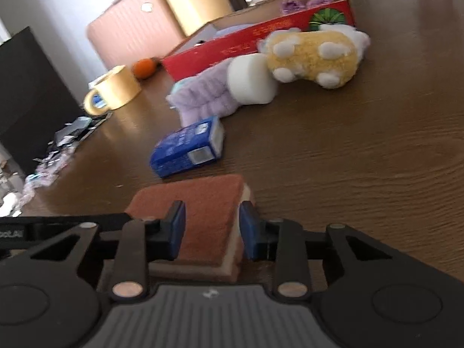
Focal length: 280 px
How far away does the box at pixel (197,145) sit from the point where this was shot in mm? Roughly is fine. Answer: 266 millimeters
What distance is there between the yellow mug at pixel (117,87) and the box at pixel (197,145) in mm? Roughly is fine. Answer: 428 millimeters
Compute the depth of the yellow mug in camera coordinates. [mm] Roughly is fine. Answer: 618 millimeters
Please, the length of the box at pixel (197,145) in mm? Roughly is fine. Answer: 81 millimeters
